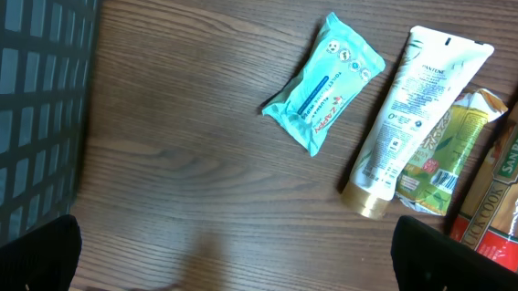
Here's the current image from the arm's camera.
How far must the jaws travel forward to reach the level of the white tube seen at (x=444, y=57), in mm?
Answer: 239mm.
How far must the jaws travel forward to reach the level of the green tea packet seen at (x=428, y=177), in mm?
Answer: 180mm.
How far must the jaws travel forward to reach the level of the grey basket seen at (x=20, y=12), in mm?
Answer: 115mm.
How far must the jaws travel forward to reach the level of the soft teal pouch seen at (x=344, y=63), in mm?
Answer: 233mm.
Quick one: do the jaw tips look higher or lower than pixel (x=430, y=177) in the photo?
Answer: Lower.
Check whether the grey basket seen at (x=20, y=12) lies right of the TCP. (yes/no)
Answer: No.
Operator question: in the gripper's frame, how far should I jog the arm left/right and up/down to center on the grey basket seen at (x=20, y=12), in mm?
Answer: Left by 125mm / up by 57mm.
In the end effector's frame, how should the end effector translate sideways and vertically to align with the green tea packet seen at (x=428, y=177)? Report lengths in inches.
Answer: Right by 8in / down by 4in.
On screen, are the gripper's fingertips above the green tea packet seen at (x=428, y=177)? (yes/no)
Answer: No.
